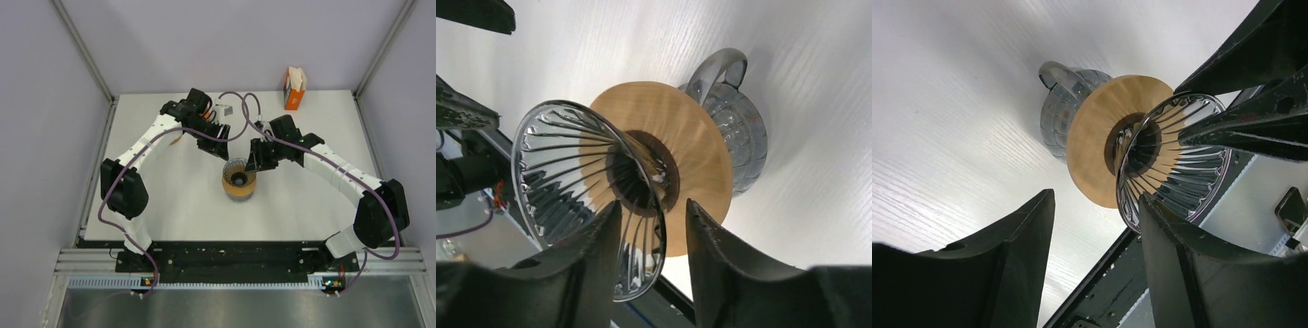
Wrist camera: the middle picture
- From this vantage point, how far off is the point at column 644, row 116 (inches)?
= 7.1
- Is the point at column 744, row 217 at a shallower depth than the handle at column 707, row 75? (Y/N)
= N
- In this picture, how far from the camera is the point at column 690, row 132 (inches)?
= 6.5
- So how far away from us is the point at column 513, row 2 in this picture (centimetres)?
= 37.7
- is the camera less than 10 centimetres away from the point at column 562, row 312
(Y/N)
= Y
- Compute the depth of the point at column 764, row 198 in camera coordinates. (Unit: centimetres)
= 25.8
